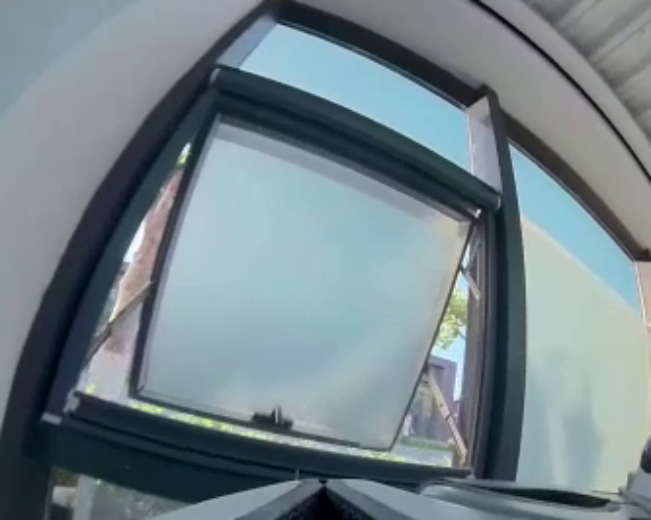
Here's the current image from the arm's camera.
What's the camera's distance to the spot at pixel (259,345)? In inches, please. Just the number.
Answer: 29.9
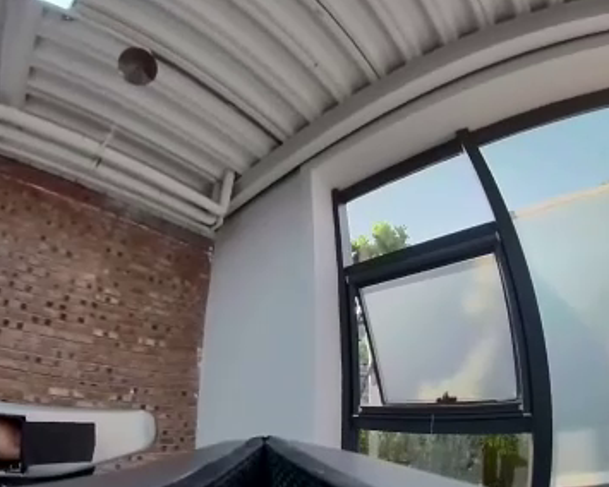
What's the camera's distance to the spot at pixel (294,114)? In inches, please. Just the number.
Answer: 70.1
